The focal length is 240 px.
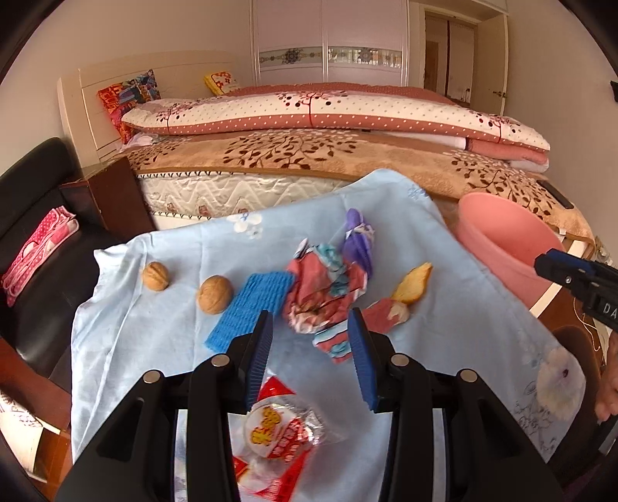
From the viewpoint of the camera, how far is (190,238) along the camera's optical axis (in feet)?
0.95

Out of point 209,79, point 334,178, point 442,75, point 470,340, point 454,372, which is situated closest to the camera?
point 454,372

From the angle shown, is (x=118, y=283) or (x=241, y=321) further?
(x=118, y=283)

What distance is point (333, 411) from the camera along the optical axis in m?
0.15

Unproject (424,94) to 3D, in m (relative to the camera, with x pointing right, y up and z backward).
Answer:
(0.743, 1.035, -1.148)

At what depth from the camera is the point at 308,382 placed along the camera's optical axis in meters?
0.17

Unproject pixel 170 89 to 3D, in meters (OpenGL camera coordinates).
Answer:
(-0.925, 1.095, -1.082)

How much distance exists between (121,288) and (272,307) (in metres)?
0.20

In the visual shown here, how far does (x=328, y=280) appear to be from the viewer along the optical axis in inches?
7.81

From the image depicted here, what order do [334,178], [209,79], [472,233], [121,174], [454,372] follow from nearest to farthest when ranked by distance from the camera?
[454,372] < [472,233] < [334,178] < [121,174] < [209,79]

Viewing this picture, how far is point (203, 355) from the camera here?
183 millimetres

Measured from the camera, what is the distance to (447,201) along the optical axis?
0.46m

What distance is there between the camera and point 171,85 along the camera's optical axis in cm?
108.2

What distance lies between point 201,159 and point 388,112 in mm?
557

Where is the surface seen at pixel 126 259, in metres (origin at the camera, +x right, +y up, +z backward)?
(-0.242, -0.006, -0.247)

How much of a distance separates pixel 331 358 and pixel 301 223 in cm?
19.1

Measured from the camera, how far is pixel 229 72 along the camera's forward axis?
1.68 metres

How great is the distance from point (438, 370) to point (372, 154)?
49.5 centimetres

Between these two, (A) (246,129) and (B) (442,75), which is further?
(B) (442,75)

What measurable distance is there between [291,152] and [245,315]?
1.521 ft

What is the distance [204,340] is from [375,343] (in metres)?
0.17

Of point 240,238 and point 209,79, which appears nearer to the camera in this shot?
point 240,238

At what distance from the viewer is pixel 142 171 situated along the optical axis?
63.8 cm
